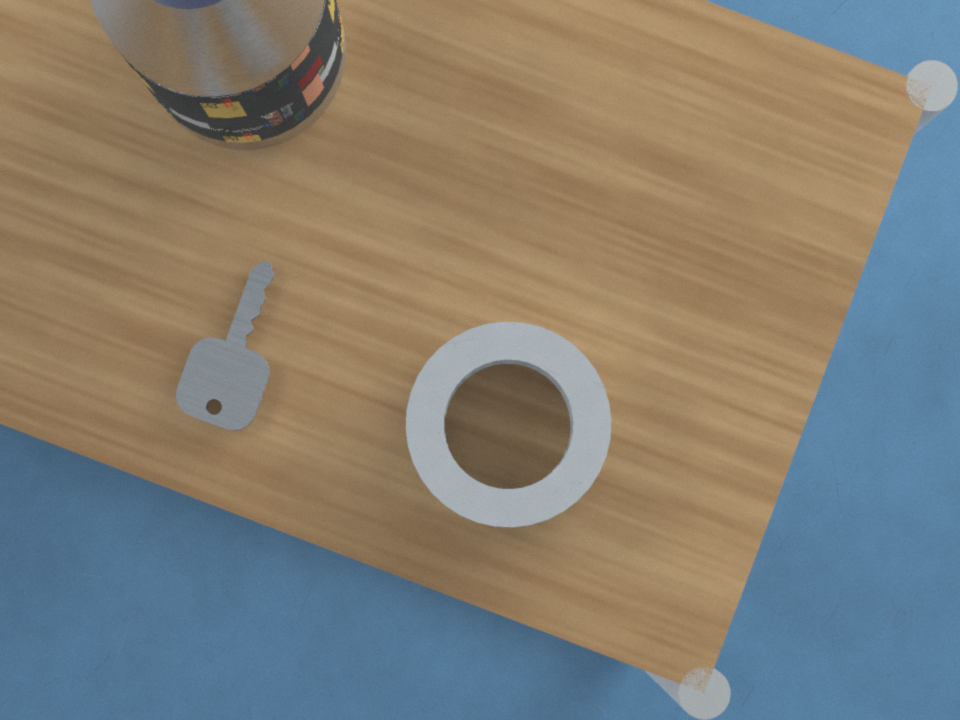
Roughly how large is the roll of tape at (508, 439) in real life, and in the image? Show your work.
Real span ≈ 5.0 cm
Opposite edges: (508, 322), (508, 526)
Apparent span = 526 - 322 = 204 px
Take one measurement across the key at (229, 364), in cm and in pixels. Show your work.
Real span ≈ 4.3 cm
Opposite edges: (208, 422), (267, 262)
Apparent span = √((267 - 208)² + (422 - 262)²) = 171 px
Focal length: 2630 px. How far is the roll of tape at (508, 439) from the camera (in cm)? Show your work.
Depth = focal length × real span / apparent span = 2630 × 5.0 / 204 = 64.5 cm
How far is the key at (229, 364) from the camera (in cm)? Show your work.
Depth = focal length × real span / apparent span = 2630 × 4.3 / 171 = 66.1 cm
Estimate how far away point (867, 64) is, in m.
0.67
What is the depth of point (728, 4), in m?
1.00
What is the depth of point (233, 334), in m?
0.67
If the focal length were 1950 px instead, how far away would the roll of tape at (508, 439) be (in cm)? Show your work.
Depth = focal length × real span / apparent span = 1950 × 5.0 / 204 = 47.8 cm
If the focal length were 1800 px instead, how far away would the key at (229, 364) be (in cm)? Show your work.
Depth = focal length × real span / apparent span = 1800 × 4.3 / 171 = 45.3 cm
